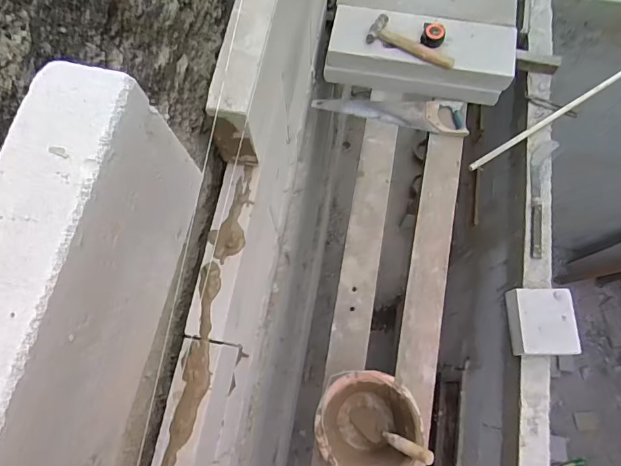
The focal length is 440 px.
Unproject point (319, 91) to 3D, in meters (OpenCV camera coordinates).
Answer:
(0.035, -0.542, 1.678)

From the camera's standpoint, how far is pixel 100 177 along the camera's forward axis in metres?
0.316

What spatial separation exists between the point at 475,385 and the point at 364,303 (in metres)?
0.859

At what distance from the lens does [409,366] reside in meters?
1.286

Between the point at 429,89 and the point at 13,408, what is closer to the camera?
the point at 13,408

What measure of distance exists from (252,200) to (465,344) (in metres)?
1.649

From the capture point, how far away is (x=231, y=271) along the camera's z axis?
869 mm

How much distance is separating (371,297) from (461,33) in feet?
2.964

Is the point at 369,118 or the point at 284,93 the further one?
the point at 369,118

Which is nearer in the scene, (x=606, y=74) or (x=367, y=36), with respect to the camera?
(x=367, y=36)

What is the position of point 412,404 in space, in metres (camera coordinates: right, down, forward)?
(0.253, 0.424, 1.089)

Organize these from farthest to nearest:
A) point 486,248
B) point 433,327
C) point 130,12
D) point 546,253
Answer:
point 486,248, point 546,253, point 433,327, point 130,12

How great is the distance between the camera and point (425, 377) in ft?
4.203

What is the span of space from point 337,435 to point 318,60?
125.2 centimetres

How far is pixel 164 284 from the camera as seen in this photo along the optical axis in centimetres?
46.6

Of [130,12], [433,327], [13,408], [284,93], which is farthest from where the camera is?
[433,327]

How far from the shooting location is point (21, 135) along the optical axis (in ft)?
1.045

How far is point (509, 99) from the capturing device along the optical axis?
194.3 cm

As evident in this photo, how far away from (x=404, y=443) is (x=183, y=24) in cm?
101.8

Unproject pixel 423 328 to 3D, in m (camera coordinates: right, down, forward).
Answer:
(0.339, 0.288, 1.321)

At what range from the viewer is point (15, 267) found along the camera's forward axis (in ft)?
0.952

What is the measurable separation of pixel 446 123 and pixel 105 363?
1409 mm

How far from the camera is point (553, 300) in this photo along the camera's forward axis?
1.400 meters
